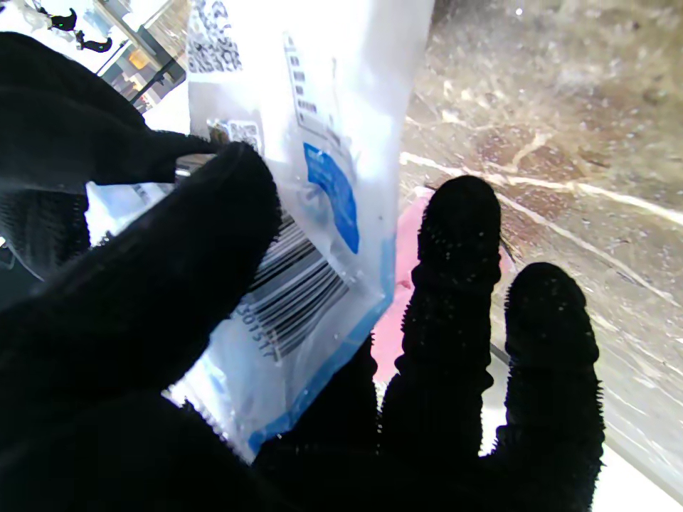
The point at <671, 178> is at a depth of 10.5 centimeters.
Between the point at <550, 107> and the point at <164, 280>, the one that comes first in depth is the point at <164, 280>.
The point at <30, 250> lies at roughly 13.0 centimeters from the camera.
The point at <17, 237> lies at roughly 12.8 centimeters from the camera.
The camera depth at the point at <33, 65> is 12.5 centimeters.
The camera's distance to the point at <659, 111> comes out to 9.3 centimeters.
